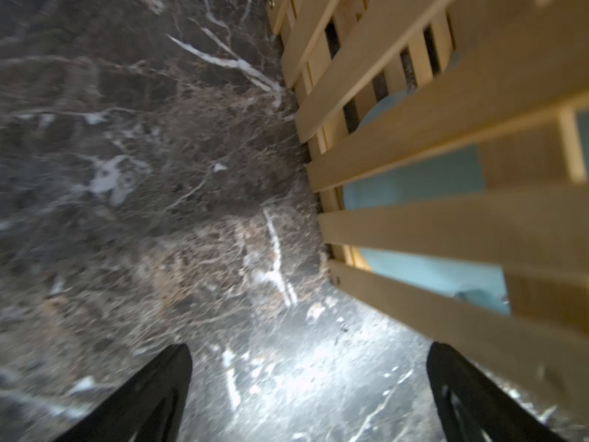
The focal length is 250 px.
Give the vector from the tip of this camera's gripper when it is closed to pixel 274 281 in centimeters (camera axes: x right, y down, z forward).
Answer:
(-2.0, -0.7, 8.6)

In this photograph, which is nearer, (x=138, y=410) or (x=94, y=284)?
(x=138, y=410)

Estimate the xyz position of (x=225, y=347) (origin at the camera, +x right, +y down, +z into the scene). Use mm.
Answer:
(-46, 80, 173)

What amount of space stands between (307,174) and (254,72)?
7.9 cm

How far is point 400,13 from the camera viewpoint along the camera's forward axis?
3.10 inches

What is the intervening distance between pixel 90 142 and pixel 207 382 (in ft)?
0.52

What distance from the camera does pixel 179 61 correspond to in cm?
16.8

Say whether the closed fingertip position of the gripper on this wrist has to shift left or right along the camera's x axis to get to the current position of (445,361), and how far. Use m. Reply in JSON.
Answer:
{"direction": "right", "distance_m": 0.046}

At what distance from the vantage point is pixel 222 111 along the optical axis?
0.574 feet

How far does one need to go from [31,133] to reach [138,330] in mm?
122

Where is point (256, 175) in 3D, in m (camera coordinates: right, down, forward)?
(-0.027, -0.031, 0.180)

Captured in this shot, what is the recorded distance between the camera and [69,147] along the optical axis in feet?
0.50

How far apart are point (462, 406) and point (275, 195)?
0.15 metres

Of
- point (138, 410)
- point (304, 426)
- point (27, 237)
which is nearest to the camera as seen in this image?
point (138, 410)

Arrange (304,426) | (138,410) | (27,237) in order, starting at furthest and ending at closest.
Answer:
(304,426) → (27,237) → (138,410)

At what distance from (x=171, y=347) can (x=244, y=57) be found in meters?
0.18

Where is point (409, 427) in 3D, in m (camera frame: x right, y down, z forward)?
(0.100, 0.166, 0.212)

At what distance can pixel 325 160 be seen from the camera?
6.19 inches

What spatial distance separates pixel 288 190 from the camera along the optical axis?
0.611 feet

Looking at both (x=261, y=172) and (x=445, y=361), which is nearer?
(x=445, y=361)

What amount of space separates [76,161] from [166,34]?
9.5 centimetres

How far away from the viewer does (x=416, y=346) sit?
21.6 centimetres

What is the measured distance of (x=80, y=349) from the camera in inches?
5.97

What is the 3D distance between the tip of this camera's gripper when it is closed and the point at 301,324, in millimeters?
94

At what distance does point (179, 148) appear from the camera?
167 millimetres

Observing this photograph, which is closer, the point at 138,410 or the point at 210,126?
the point at 138,410

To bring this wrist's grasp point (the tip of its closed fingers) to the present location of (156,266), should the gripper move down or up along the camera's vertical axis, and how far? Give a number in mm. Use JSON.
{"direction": "up", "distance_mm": 22}
